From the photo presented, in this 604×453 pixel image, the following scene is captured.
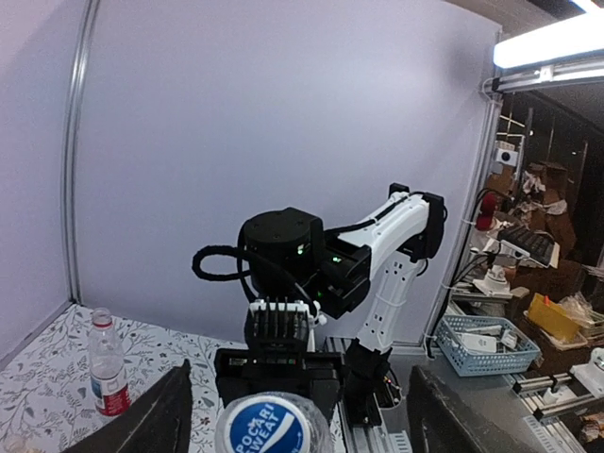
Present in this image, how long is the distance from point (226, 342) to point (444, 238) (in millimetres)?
611

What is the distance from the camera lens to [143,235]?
73.9 cm

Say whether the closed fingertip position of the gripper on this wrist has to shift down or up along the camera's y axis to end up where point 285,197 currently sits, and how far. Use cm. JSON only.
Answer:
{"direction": "up", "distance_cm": 10.8}

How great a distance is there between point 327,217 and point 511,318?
127.6 centimetres

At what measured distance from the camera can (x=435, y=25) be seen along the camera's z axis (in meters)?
0.63

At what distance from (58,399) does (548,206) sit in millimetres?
4861

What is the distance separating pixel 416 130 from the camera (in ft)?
2.29

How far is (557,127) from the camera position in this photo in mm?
3209

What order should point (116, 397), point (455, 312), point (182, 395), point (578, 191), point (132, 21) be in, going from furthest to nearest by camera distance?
point (578, 191) > point (455, 312) > point (132, 21) > point (116, 397) > point (182, 395)

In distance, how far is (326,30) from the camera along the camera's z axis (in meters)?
0.64

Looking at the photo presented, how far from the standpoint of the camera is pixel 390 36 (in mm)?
642

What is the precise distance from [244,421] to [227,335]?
774 mm

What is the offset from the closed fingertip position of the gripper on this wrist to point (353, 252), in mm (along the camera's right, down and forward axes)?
(62, -17, 269)

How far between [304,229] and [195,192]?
519mm

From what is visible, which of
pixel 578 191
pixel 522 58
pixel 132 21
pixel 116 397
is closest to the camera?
pixel 116 397

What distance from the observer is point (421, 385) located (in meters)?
0.08

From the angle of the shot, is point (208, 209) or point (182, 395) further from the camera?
point (208, 209)

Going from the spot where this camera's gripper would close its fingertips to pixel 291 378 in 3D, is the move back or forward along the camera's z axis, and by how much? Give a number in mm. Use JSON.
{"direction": "forward", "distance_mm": 116}

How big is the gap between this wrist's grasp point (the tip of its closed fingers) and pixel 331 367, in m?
0.14

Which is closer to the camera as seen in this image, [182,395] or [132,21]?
[182,395]

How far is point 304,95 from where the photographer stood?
0.67 metres

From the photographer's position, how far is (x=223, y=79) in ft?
2.16

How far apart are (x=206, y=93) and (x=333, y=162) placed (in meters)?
0.33

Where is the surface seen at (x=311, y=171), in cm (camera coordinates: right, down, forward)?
(2.9, -11.4, 71.6)

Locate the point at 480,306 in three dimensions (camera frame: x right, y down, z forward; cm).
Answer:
(78.9, 36.4, 121.5)

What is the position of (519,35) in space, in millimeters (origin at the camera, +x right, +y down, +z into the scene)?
(420, -356, 442)

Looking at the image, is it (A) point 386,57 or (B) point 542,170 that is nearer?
(A) point 386,57
